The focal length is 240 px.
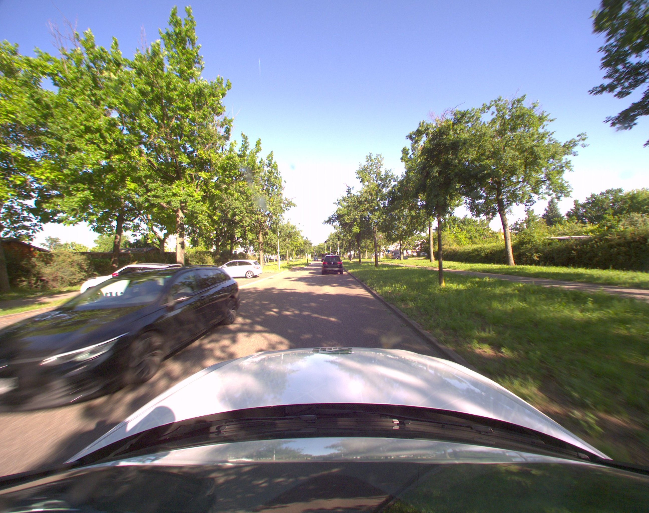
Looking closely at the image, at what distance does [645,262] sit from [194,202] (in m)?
22.3

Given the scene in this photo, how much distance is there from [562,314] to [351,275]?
14990 mm

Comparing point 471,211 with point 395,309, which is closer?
point 395,309

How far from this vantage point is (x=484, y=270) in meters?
14.9

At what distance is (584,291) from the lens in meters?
6.35

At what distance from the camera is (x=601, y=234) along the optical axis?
52.9ft

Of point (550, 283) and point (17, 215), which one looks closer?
point (550, 283)

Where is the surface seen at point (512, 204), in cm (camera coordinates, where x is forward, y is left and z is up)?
(1600, -1208, 330)

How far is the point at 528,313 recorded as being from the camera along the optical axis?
482cm

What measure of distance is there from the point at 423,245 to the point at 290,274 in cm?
3668

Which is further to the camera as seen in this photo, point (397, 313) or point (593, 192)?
point (593, 192)

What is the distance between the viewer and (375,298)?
8846mm

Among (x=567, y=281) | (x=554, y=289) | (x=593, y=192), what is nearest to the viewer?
(x=554, y=289)

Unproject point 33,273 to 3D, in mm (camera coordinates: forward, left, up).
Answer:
(12700, 15471, -967)

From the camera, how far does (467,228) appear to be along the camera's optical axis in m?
54.0

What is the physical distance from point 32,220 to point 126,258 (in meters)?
5.45

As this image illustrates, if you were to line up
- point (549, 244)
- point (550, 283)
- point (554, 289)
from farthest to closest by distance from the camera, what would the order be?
point (549, 244)
point (550, 283)
point (554, 289)

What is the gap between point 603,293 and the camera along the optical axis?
605cm

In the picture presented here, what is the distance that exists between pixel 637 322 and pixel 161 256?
26.8 metres

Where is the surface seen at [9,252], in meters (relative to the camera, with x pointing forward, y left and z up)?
(12.34, 16.22, 0.11)

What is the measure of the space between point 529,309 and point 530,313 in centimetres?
65

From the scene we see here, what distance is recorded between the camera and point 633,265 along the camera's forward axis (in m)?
12.8

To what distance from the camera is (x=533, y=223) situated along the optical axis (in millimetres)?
59410
